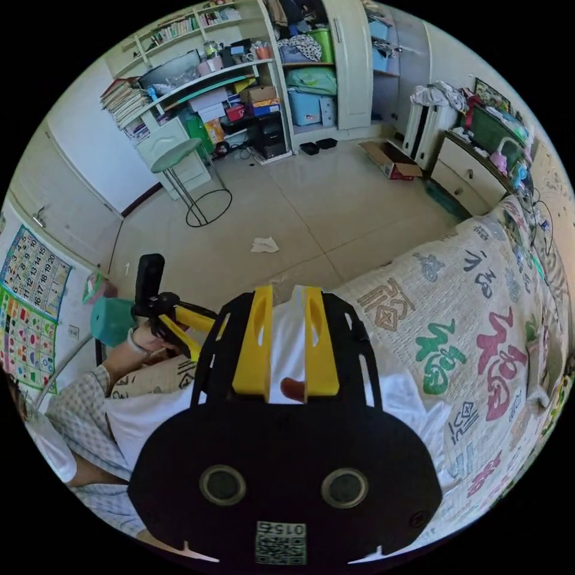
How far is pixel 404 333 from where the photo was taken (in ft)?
0.606

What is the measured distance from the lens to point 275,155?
3.702ft

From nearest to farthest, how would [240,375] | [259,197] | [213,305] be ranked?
[240,375]
[213,305]
[259,197]

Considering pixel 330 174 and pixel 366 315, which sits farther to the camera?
pixel 330 174

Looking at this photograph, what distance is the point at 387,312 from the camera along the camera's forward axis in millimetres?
201

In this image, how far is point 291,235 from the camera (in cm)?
82.2

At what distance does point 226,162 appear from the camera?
1.290 metres

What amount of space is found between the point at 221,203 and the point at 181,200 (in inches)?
19.17

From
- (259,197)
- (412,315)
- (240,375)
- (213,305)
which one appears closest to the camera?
(240,375)

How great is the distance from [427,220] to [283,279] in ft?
3.089

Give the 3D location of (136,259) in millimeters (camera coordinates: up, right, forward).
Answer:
(241, -1179, 1005)

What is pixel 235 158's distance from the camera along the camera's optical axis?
4.247 feet

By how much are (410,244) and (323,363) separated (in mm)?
930

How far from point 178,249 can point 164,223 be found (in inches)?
17.04

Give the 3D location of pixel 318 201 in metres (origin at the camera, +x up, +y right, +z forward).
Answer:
(0.511, 0.193, 0.891)

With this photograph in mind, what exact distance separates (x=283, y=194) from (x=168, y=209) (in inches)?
40.17

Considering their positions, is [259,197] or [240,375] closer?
[240,375]

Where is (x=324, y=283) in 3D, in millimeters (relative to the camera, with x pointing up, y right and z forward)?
(28, 166, 699)

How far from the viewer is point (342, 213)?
83.3 cm

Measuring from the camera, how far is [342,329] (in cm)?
8.0

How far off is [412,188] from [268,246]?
1.093 m

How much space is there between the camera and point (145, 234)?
1.100m

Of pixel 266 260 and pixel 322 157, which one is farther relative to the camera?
pixel 322 157
